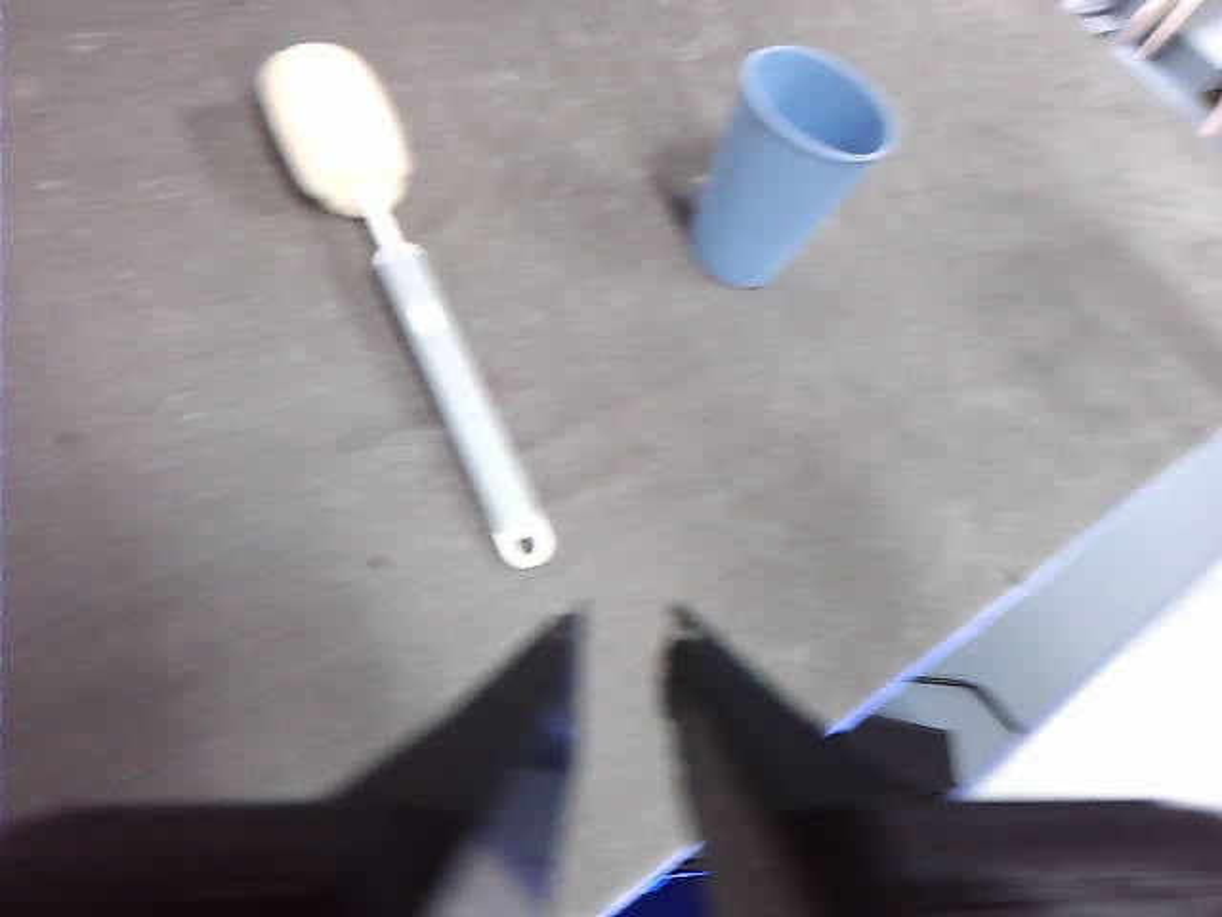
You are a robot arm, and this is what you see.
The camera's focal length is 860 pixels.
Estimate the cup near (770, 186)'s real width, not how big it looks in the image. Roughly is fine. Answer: 69 mm.
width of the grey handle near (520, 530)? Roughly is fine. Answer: 22 mm.
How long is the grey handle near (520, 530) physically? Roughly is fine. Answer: 162 mm.
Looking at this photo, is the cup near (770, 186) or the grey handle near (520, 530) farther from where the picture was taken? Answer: The cup.
